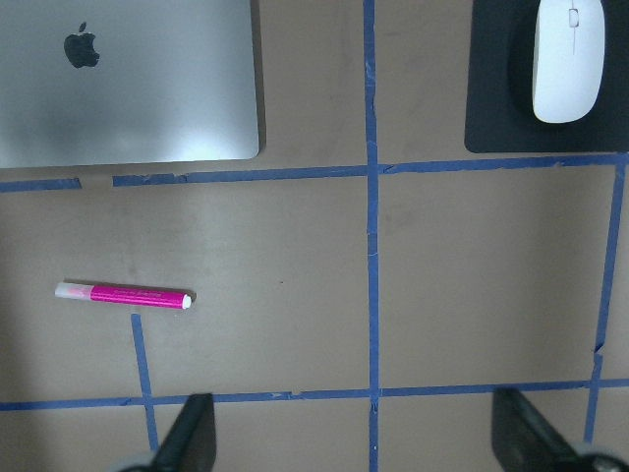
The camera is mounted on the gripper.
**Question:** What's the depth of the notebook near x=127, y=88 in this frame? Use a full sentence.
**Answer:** The range from the camera to the notebook near x=127, y=88 is 16.1 in.

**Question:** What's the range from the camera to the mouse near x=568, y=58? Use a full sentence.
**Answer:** The depth of the mouse near x=568, y=58 is 15.3 in.

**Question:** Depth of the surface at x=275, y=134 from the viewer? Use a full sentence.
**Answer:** The distance from the camera to the surface at x=275, y=134 comes out to 16.8 in.

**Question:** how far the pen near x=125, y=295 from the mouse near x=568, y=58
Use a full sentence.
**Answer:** The distance from the pen near x=125, y=295 to the mouse near x=568, y=58 is 18.3 in.

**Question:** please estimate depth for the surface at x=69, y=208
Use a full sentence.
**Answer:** The surface at x=69, y=208 appears at a camera distance of 17.4 in.

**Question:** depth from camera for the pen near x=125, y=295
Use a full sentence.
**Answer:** Seen from the camera, the pen near x=125, y=295 lies at a depth of 17.8 in.

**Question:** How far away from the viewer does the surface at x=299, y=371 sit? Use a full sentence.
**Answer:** The scene depth at the surface at x=299, y=371 is 19.1 in.

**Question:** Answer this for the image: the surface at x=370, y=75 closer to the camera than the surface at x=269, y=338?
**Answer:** Yes

